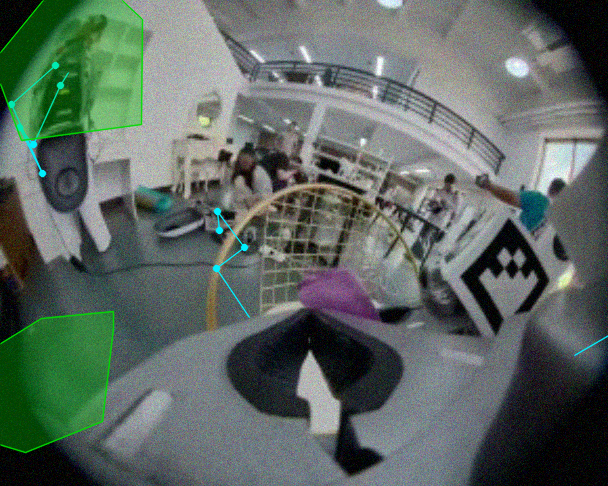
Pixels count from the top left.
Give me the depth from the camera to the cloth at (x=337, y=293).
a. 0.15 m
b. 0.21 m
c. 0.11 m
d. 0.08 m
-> a
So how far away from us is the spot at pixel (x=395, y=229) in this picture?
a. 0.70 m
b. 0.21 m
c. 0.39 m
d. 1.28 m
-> c
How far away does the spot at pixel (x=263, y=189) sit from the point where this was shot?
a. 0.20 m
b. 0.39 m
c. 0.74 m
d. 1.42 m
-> d
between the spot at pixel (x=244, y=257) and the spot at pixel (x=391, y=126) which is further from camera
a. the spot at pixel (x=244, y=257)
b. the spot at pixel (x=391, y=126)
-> b
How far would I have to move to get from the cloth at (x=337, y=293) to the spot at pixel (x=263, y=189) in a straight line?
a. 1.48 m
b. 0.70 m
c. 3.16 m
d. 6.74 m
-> a
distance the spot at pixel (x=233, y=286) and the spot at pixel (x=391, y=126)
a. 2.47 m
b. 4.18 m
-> b
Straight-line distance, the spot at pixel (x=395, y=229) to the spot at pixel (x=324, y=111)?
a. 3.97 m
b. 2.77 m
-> a
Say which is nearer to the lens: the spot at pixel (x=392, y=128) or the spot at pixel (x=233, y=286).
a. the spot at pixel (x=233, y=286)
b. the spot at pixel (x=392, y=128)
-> a
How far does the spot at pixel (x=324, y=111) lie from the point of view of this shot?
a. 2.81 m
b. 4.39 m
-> a
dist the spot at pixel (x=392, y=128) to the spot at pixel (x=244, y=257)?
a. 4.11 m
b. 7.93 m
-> a
